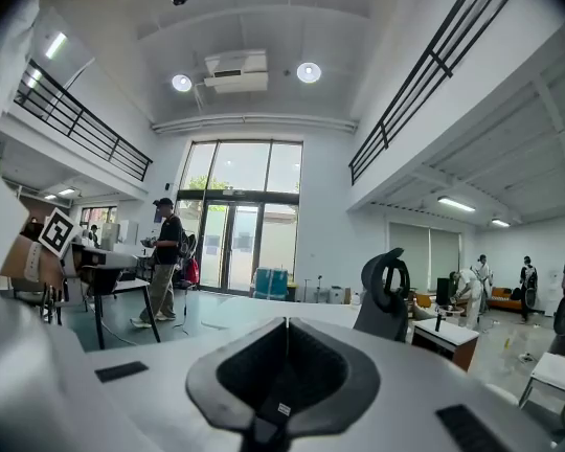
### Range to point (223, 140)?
Point (223, 140) has a depth from the camera of 427 centimeters.

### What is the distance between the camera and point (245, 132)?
Point (245, 132) appears at a camera distance of 400 centimeters.

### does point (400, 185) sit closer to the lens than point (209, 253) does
Yes

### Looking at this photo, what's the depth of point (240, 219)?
From the lens, point (240, 219) is about 383 centimeters away.

